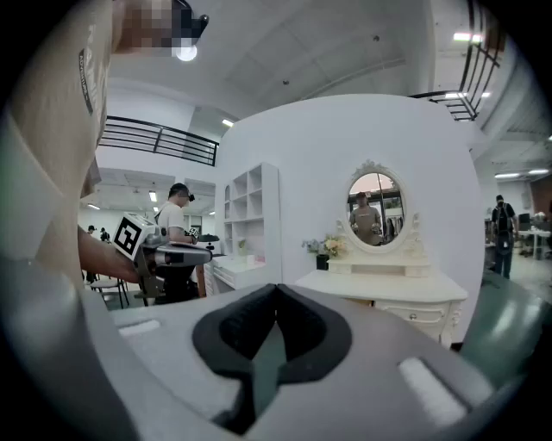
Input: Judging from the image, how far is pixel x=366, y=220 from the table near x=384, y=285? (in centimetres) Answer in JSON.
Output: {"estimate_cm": 55}
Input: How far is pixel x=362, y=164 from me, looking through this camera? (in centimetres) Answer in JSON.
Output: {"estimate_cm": 92}
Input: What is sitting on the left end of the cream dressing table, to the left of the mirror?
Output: A dark pot of flowers
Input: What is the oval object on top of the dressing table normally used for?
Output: It is a mirror, used for looking at your own reflection.
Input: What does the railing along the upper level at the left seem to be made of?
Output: Black metal
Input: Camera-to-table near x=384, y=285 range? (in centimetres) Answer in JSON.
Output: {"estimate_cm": 61}
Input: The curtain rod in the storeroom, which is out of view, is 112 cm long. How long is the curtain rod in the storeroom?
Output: 112 cm
